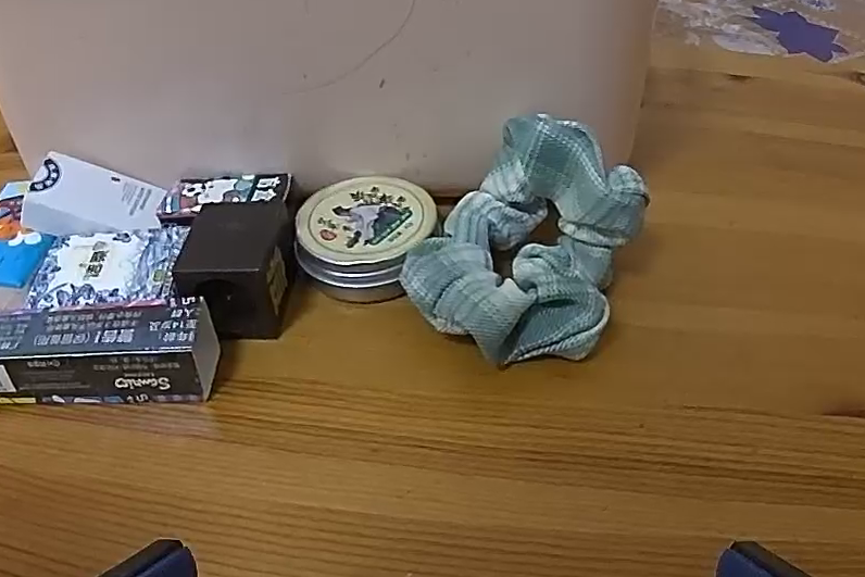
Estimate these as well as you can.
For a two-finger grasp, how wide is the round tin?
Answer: About 4.6cm.
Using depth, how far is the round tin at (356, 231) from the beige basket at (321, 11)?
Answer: About 7.9cm.
